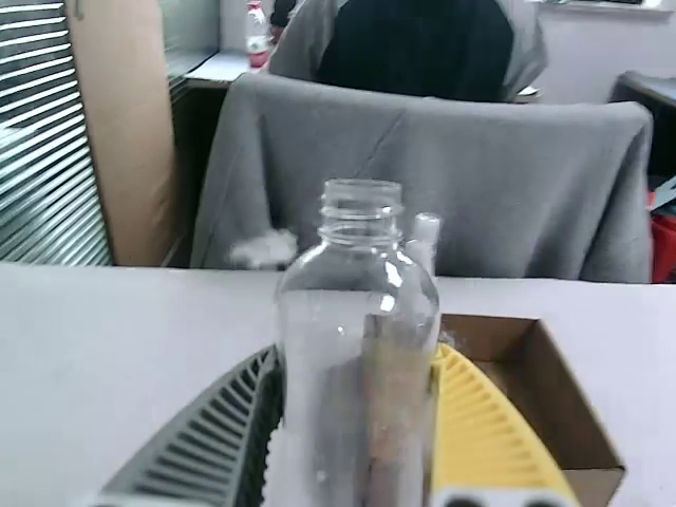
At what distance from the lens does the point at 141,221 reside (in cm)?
103.2

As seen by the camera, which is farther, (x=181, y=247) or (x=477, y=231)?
(x=181, y=247)

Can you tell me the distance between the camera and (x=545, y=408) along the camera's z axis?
1.233ft

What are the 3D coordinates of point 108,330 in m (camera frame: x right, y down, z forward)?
(-0.216, 0.070, 0.445)

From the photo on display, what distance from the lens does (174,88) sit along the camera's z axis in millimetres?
1126

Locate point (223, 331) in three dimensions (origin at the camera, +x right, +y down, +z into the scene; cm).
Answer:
(-11.1, 7.2, 45.2)

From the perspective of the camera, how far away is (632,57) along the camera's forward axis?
1.622m

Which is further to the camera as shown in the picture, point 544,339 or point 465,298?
point 465,298

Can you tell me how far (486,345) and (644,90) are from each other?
4.976 feet

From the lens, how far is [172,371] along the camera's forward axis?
15.99 inches

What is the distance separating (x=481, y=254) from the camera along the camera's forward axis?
543mm

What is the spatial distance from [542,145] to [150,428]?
0.439m

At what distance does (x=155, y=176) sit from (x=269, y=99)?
0.700 metres

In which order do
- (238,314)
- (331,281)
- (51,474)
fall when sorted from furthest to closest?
(238,314)
(51,474)
(331,281)

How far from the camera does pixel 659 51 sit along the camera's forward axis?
1618 millimetres

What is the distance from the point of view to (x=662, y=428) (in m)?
0.382

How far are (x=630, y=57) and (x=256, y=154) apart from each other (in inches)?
65.40

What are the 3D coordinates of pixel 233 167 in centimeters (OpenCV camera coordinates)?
(-11.0, -9.1, 49.5)

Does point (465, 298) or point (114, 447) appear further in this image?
point (465, 298)

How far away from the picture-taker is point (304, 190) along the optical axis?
1.654ft

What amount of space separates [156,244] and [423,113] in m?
0.860

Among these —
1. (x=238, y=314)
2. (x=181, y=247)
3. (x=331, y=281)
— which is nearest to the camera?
(x=331, y=281)

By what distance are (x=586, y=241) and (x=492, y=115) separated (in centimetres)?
20.5
